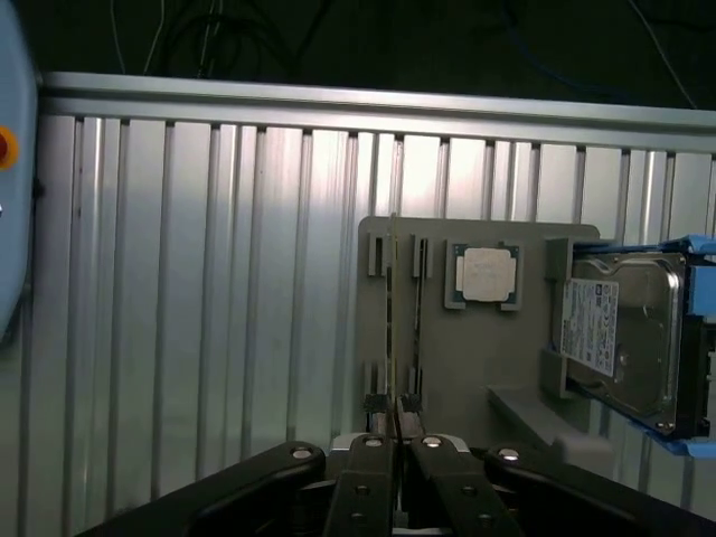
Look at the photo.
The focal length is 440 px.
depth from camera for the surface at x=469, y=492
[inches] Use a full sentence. The distance from the camera to the surface at x=469, y=492 is 3.3 inches.
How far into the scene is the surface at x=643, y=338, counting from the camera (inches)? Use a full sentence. The camera is separated from the surface at x=643, y=338 by 10.0 inches.
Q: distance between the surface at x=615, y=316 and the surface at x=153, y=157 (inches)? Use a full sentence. The surface at x=153, y=157 lies at a distance from the surface at x=615, y=316 of about 15.0 inches.
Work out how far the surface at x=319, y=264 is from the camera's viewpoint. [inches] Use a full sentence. The depth of the surface at x=319, y=264 is 15.0 inches.
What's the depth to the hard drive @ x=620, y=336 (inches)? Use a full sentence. The camera sees the hard drive @ x=620, y=336 at a depth of 10.8 inches.
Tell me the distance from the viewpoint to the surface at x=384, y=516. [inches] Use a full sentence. From the viewpoint of this photo, the surface at x=384, y=516 is 3.0 inches away.
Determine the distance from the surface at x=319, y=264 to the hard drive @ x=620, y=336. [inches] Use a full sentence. Measured in 3D, the distance from the surface at x=319, y=264 to the hard drive @ x=620, y=336 is 9.1 inches.
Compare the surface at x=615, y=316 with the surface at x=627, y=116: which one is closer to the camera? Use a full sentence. Looking at the surface at x=615, y=316 and the surface at x=627, y=116, the camera sits closer to the surface at x=615, y=316.
